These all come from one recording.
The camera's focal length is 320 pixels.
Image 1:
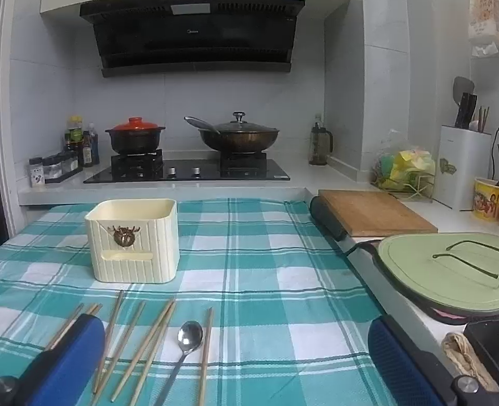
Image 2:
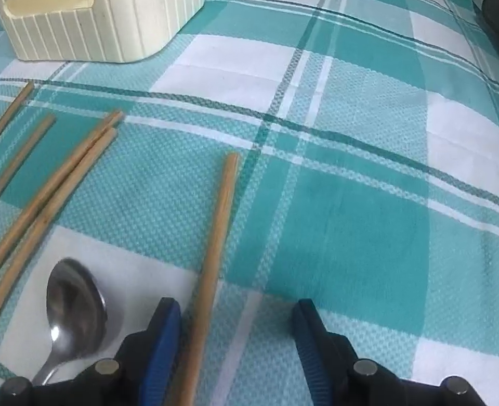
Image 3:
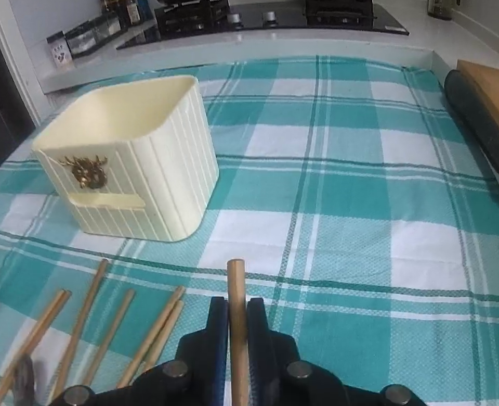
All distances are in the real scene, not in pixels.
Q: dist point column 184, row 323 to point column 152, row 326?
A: ~3 cm.
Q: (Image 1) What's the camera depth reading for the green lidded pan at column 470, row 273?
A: ~43 cm.
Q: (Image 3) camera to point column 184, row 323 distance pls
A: ~25 cm.
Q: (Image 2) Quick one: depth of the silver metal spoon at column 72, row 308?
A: ~10 cm.
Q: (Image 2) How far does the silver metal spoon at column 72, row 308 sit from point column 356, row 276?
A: ~12 cm.
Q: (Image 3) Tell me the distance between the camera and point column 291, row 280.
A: ~27 cm.
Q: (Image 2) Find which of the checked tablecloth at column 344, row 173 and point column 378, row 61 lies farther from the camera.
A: Point column 378, row 61.
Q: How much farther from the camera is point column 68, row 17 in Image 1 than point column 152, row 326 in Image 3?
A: 83 cm.
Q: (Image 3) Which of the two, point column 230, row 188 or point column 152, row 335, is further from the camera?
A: Point column 230, row 188.
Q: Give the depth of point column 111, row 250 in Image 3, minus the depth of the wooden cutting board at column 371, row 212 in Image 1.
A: -39 cm.
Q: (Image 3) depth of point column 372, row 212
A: ~31 cm.
